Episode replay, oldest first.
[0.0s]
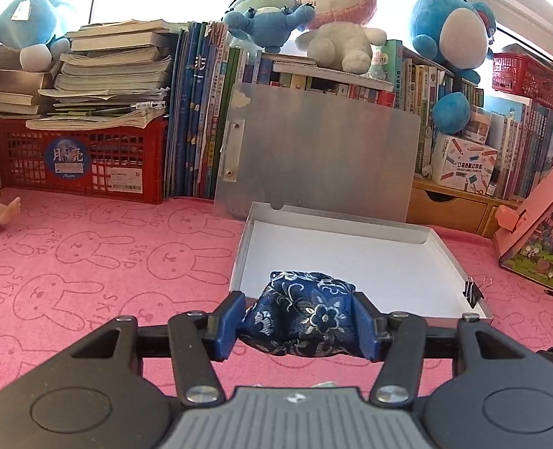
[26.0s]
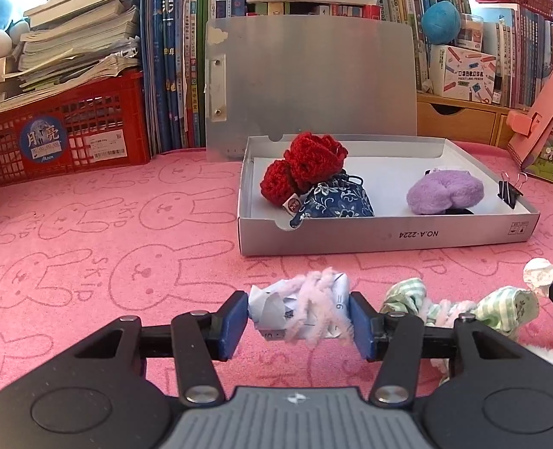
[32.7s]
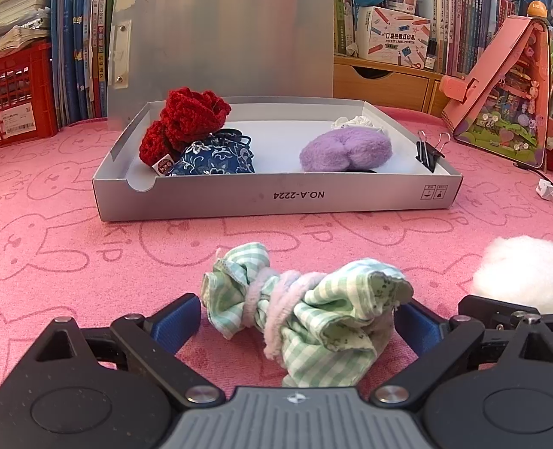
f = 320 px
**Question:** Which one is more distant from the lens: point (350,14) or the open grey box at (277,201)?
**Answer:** point (350,14)

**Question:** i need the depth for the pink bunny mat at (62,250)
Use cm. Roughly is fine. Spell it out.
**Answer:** nineteen centimetres

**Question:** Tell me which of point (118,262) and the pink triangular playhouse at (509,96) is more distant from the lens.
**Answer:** the pink triangular playhouse at (509,96)

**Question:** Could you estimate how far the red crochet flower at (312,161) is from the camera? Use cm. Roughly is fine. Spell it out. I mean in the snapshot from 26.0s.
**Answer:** twenty-eight centimetres

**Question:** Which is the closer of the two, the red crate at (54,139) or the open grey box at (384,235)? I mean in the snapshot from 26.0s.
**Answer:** the open grey box

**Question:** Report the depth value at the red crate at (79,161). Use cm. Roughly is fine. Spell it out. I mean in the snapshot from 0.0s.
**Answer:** forty-eight centimetres

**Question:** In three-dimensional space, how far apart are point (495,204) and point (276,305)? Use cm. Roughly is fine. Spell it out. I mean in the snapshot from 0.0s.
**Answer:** sixty centimetres

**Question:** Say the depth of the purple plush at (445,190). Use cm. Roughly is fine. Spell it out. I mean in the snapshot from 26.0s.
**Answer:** twenty-seven centimetres

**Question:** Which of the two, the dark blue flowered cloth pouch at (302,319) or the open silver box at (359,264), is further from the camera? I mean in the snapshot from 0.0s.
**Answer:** the open silver box

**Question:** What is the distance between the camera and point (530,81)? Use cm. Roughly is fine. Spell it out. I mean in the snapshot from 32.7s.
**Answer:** thirty-five centimetres

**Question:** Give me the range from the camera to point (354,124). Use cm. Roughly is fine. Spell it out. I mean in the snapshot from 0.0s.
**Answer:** forty-nine centimetres

